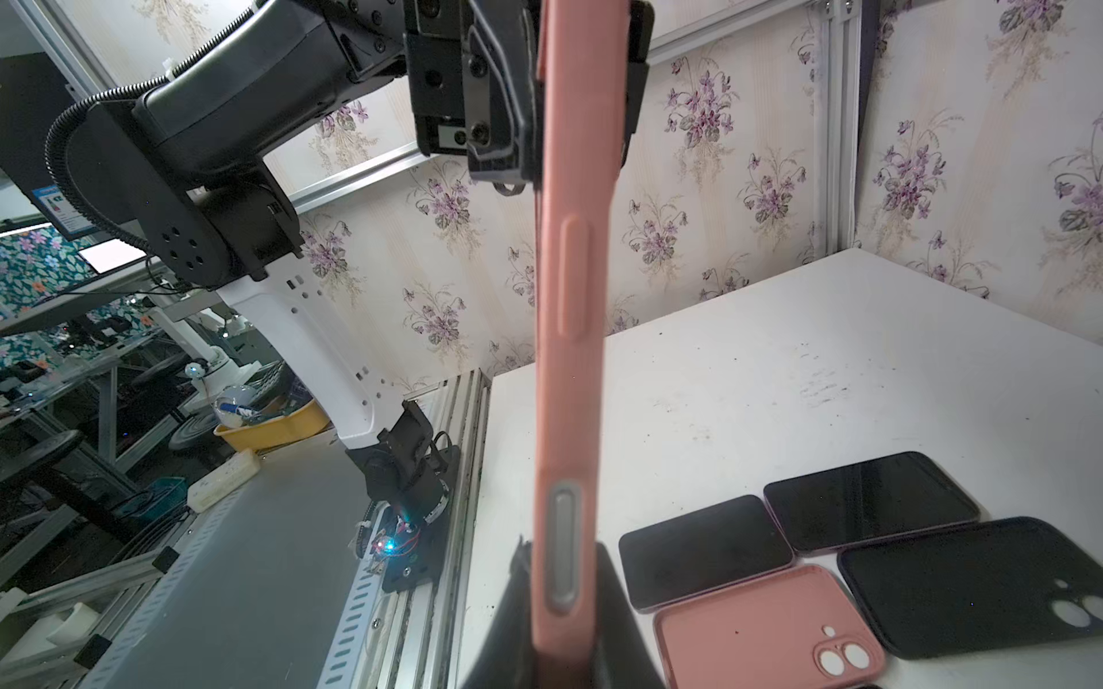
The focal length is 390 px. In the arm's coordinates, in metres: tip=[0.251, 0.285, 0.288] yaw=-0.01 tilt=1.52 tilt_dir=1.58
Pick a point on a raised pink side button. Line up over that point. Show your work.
Raised pink side button: pixel (575, 277)
Where the gripper would land: below the picture
Offset right in the picture ≈ 0.025 m
Offset up in the picture ≈ -0.005 m, ignoring height (the point only appears above the landing spot because of the viewpoint)
Picture right, in the arm's axes = (cos(yaw), sin(yaw)) = (cos(-0.01), sin(-0.01)) = (1.000, -0.010)
Picture up, in the arm's axes = (-sin(yaw), cos(yaw)) = (0.010, 1.000)
Move = offset right · picture right + offset up · picture up = 0.025 · (1.000, -0.010) + (-0.005) · (0.010, 1.000) = (0.025, -0.005) m
Target = tip + move = (0.251, 0.285) + (0.025, -0.005) = (0.276, 0.280) m
Distance to move = √(0.025² + (-0.005)²) = 0.025 m
Lined up before moving (within 0.02 m)? 0.025 ≥ 0.02, so no
